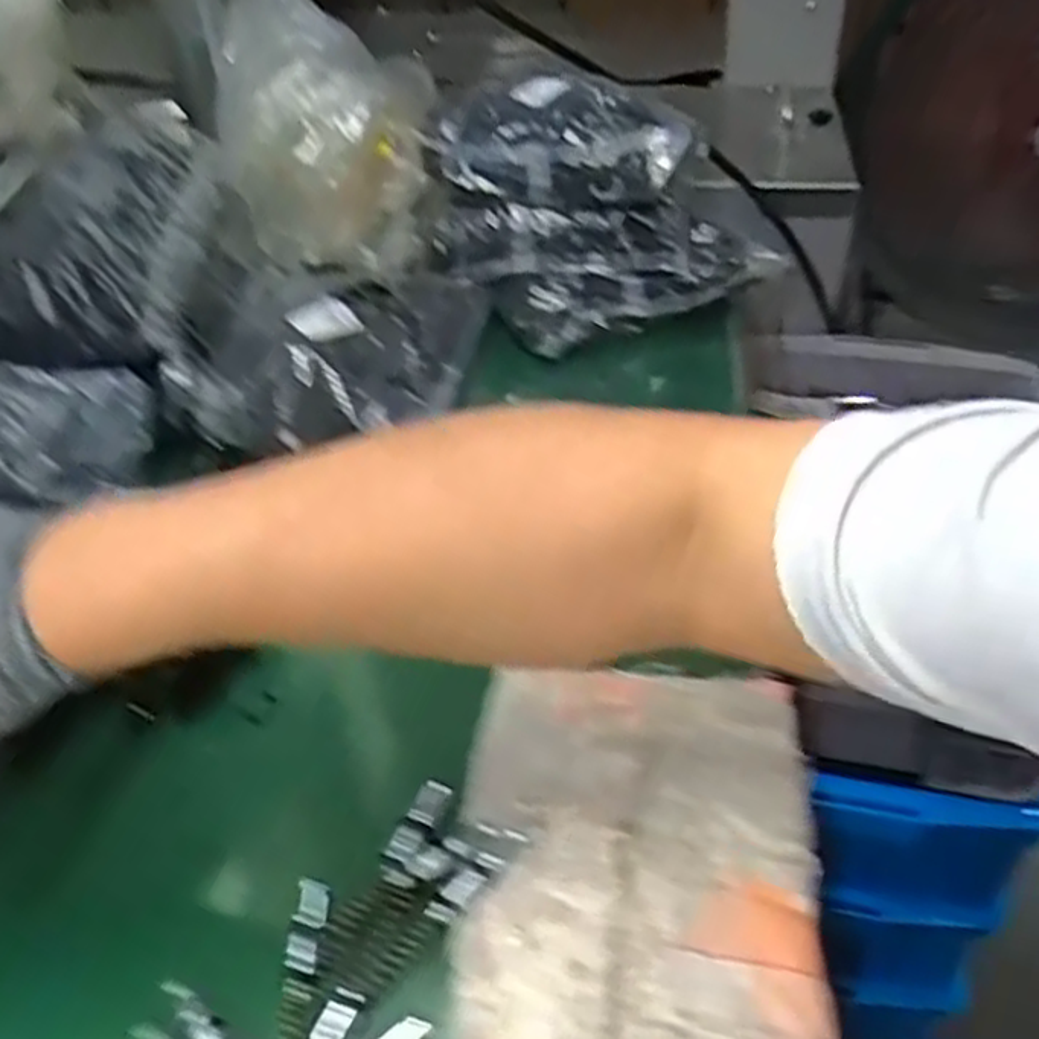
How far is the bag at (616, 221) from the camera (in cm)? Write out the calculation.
Edges: (430, 259), (786, 262)
Physical size ≈ 26.8 cm
Size in the image = √((786 - 430)² + (262 - 259)²) = 356 px
Focal length ≈ 1000 px
Depth = focal length × physical size / size in the image = 1000 × 26.8 / 356 = 75.3 cm
